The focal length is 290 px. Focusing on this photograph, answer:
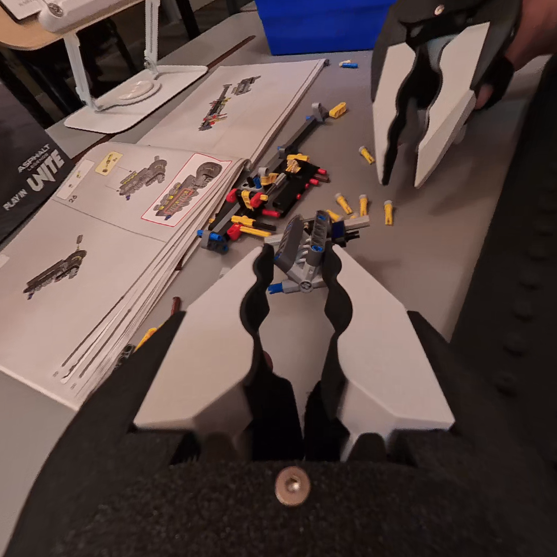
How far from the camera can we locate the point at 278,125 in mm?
356

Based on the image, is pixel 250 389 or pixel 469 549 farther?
pixel 250 389

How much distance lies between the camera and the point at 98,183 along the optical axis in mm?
340

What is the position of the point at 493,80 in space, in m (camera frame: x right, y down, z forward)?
(0.149, -0.136, 0.194)

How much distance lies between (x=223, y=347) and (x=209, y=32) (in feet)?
2.773

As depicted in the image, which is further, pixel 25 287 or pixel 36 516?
pixel 25 287

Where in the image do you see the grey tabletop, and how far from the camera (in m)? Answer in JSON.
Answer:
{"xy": [439, 236], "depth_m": 0.213}

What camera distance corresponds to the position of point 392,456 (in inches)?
2.47

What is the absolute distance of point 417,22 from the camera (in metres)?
0.205

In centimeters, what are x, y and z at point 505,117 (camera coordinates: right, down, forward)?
(22.5, -15.7, 27.5)

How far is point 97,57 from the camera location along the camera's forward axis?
2109 millimetres

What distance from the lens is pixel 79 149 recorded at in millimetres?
453

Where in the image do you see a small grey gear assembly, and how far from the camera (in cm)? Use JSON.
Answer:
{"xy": [307, 255], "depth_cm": 13.6}

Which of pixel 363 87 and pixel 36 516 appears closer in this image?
pixel 36 516

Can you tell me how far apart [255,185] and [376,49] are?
14.3 centimetres

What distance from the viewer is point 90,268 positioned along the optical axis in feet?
0.914

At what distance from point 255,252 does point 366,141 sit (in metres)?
0.246

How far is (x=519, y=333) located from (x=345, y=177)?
19.4 centimetres

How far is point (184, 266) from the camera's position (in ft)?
0.846
